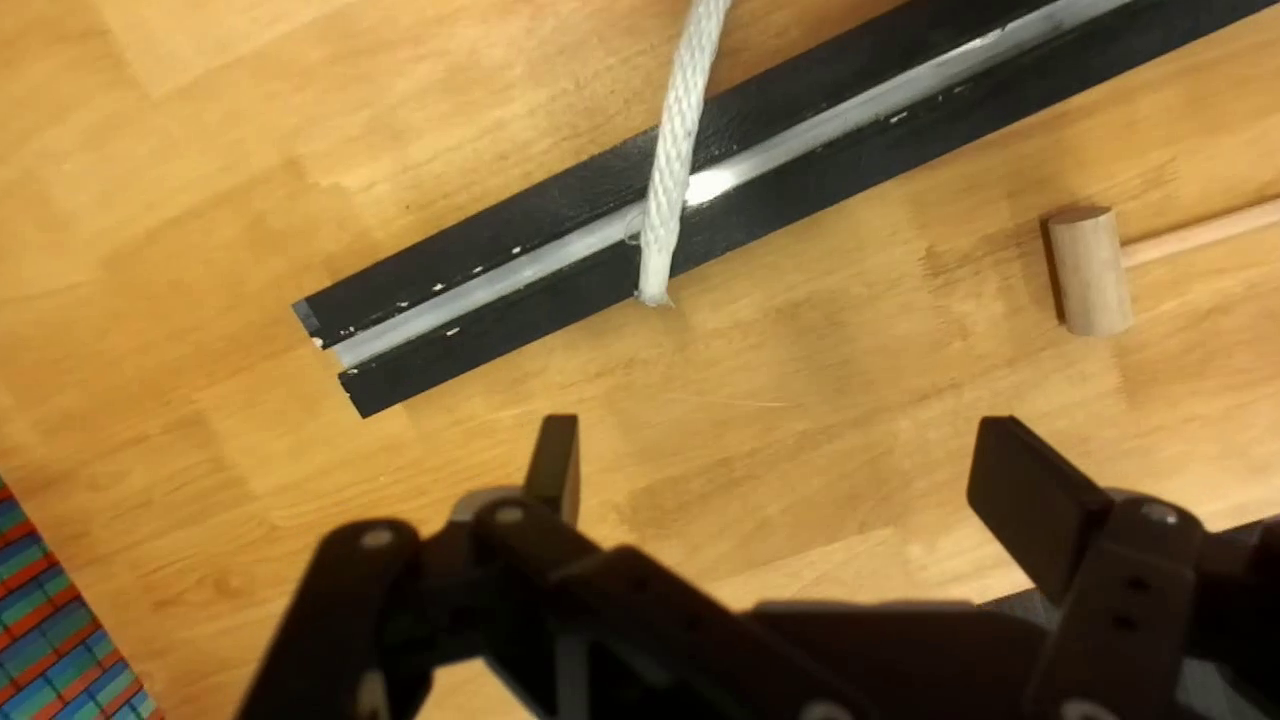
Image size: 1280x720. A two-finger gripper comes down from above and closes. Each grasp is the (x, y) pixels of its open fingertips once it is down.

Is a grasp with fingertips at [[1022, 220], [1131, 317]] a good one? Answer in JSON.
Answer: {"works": true}

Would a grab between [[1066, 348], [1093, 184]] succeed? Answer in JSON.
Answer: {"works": true}

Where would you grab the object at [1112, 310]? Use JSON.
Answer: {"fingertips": [[1031, 282], [1126, 255]]}

